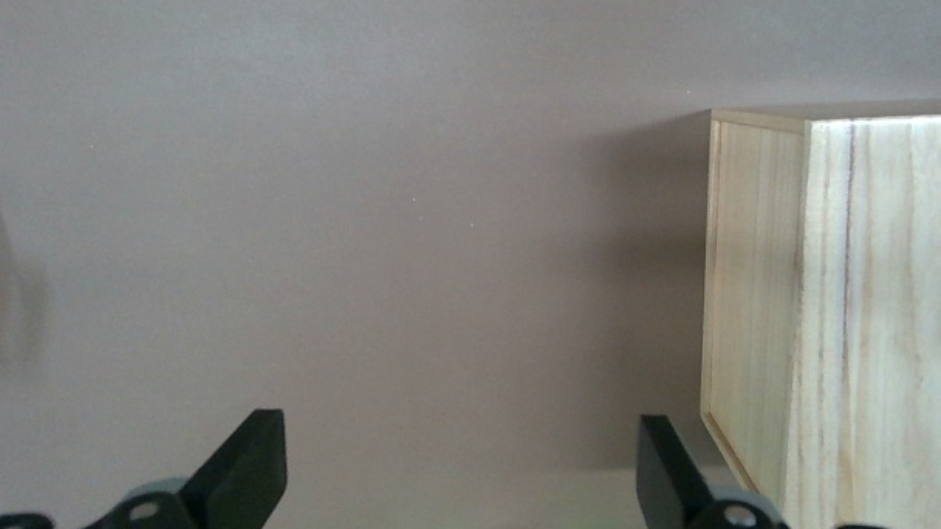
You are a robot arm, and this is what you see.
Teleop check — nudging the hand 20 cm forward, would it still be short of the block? Yes
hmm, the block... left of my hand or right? right
